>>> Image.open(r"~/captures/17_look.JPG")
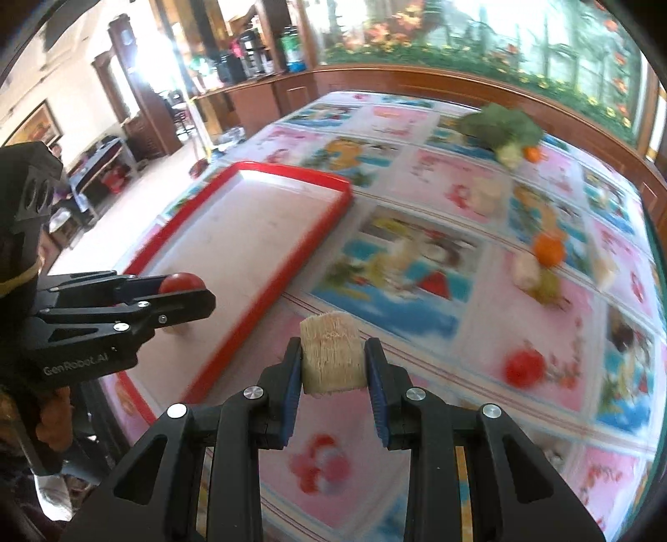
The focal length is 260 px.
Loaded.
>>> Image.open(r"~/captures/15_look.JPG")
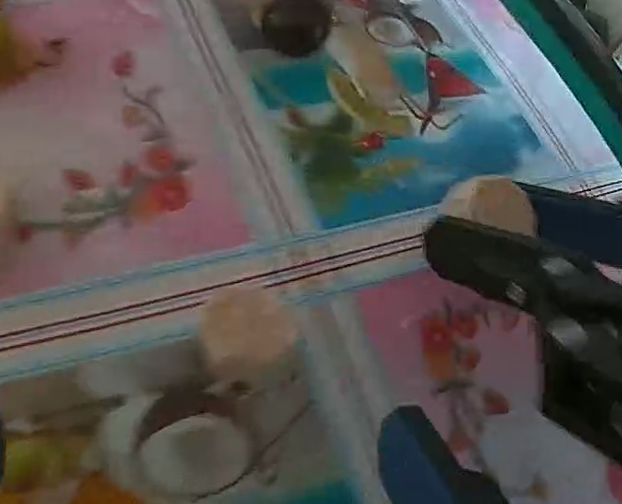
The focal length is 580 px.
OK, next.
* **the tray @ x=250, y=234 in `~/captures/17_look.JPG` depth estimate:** 271 mm
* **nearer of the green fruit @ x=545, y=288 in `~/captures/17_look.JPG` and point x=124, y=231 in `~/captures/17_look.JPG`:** the green fruit @ x=545, y=288 in `~/captures/17_look.JPG`
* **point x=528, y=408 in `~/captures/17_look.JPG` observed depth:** 128 mm
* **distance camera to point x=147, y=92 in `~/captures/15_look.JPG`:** 190 mm
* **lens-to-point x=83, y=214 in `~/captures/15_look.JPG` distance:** 161 mm
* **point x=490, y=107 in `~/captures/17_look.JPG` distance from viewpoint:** 269 mm
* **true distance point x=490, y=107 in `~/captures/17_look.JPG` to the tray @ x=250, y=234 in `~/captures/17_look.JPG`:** 395 mm
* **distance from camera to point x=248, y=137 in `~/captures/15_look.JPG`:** 193 mm
